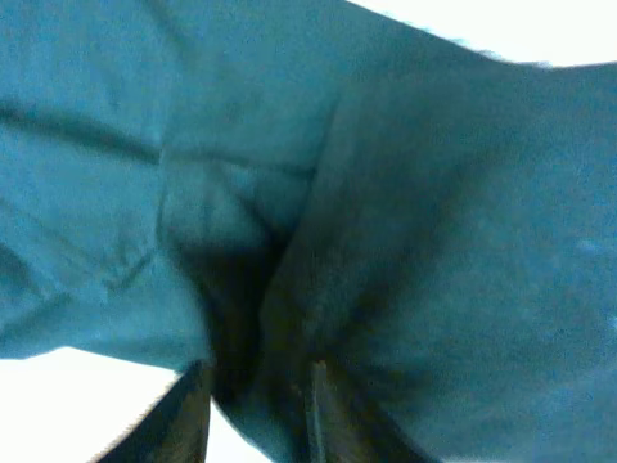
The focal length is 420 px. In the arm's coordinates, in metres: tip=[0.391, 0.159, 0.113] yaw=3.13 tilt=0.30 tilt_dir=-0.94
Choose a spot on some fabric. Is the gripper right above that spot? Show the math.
Fabric: at (255, 185)
Spot straight below the gripper: (300, 270)
Gap right in the image ≈ -0.022 m
Gap up in the image ≈ 0.036 m
Image right, in the arm's axes = (cos(yaw), sin(yaw)) = (cos(3.13), sin(3.13)) = (-1.000, 0.012)
Image up, in the arm's axes = (-sin(yaw), cos(yaw)) = (-0.012, -1.000)
Move = gap right * image right + gap up * image up = -0.022 * (-1.000, 0.012) + 0.036 * (-0.012, -1.000) = (0.022, -0.036) m
Target = tip + move = (0.391, 0.159) + (0.022, -0.036) = (0.413, 0.123) m
Distance to move = sqrt(0.022^2 + (-0.036)^2) = 0.042 m
Lined up (within 0.02 m)? 0.042 >= 0.02, so no
